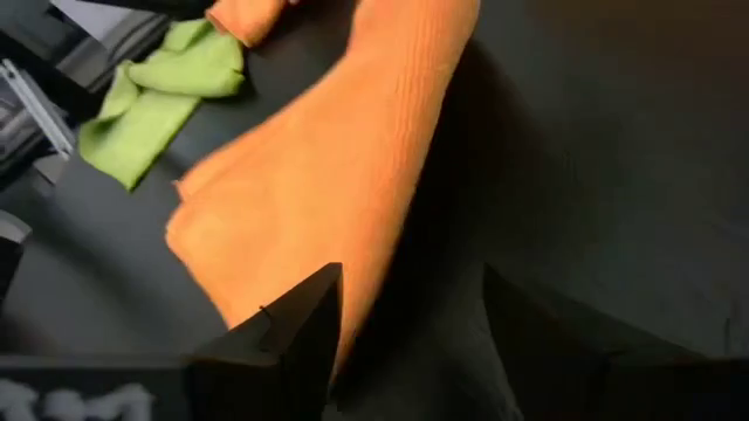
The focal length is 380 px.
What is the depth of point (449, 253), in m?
0.148
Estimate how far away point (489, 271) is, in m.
0.102
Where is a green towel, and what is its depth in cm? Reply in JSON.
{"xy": [191, 71], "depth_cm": 37.3}
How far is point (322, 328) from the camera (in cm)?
8.0
